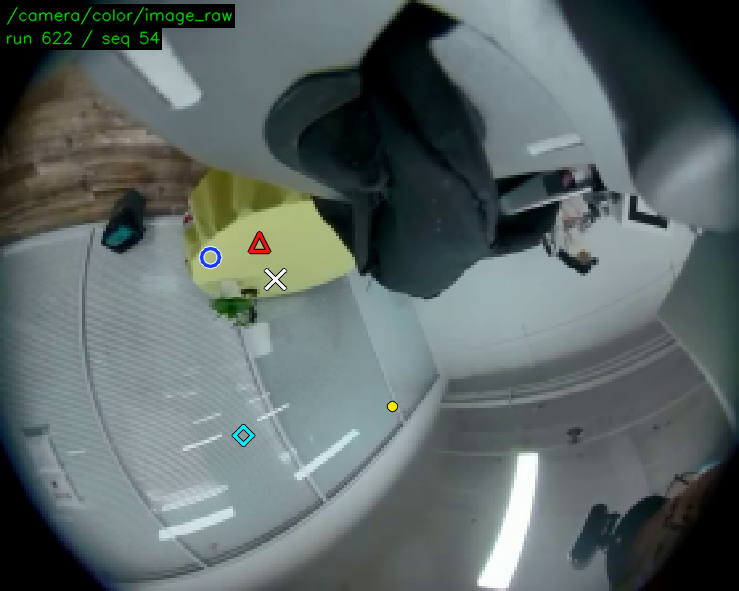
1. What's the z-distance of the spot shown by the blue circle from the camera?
Approximately 480 mm
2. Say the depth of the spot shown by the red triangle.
Approximately 549 mm
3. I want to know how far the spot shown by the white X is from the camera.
Approximately 947 mm
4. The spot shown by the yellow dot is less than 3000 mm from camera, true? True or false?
True
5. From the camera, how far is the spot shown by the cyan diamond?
Approximately 782 mm
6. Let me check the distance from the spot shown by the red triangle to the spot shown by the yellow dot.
Approximately 1923 mm
